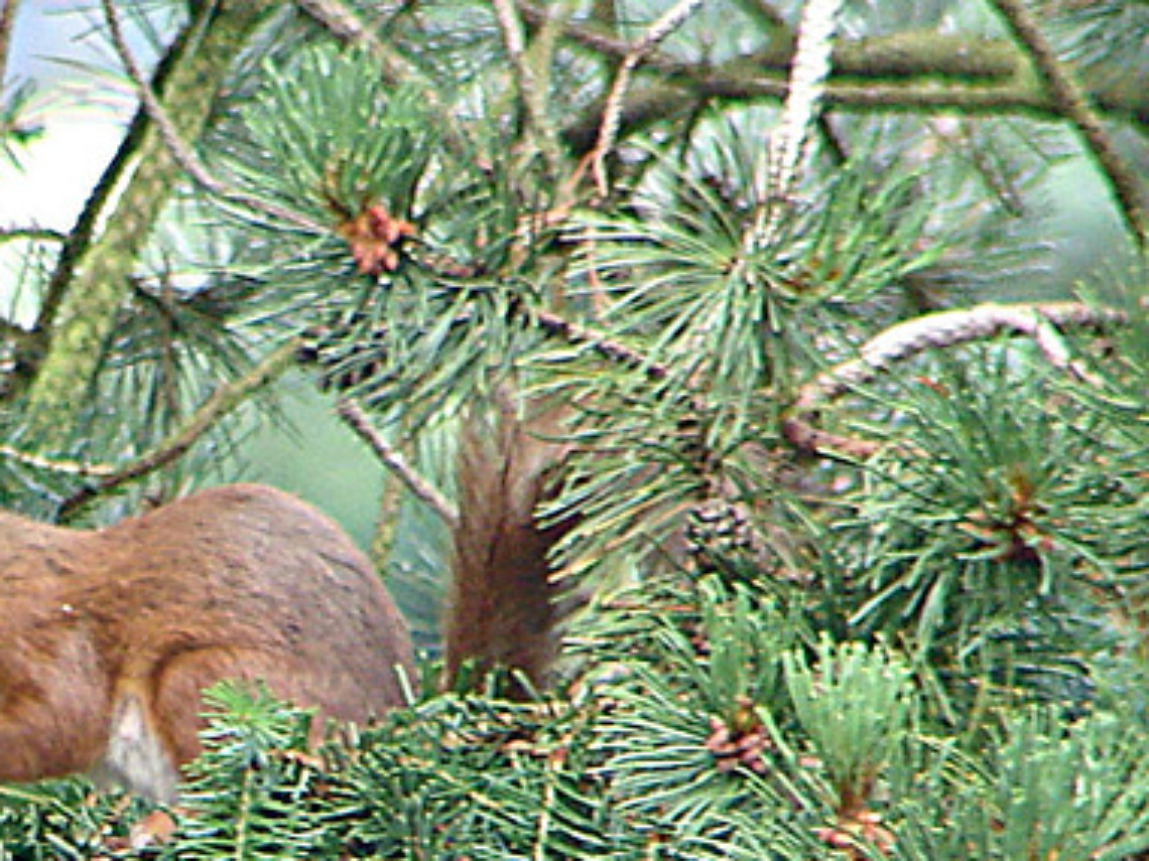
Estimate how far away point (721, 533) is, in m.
7.763
